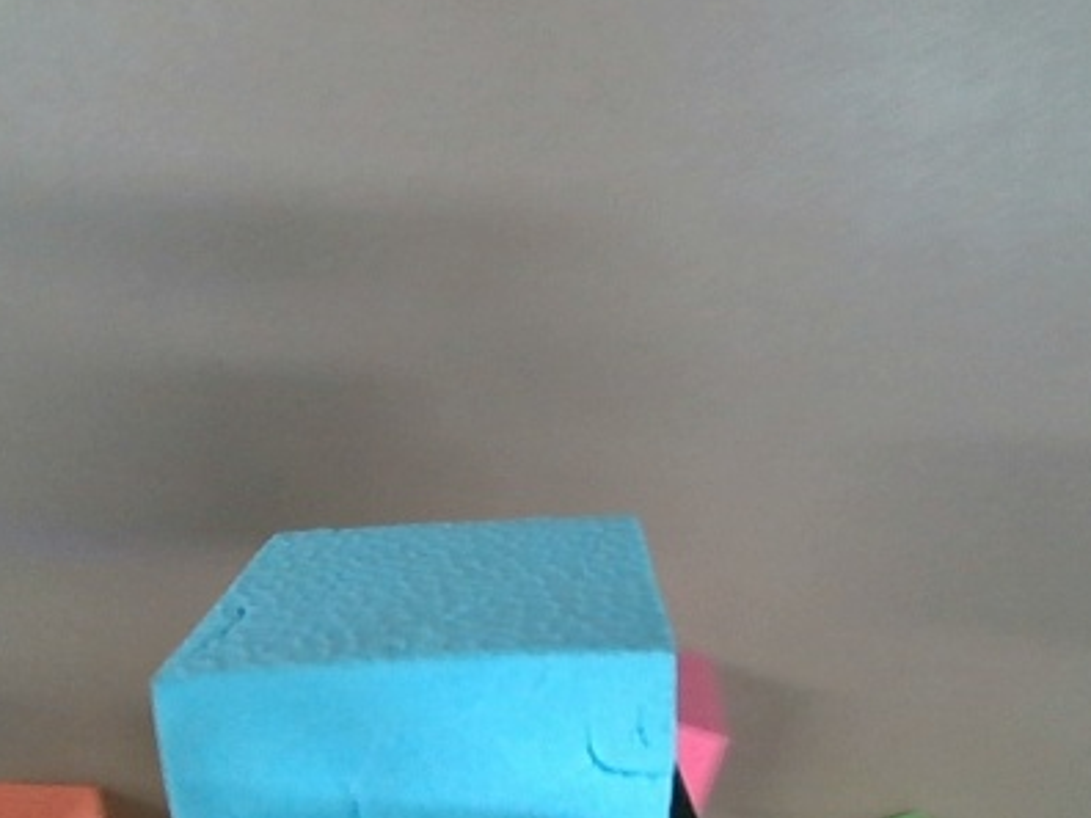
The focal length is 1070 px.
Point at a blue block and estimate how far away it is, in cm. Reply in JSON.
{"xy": [414, 720], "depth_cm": 11.2}
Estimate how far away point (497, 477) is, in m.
0.389
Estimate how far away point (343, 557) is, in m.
0.153
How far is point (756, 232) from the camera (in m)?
0.361
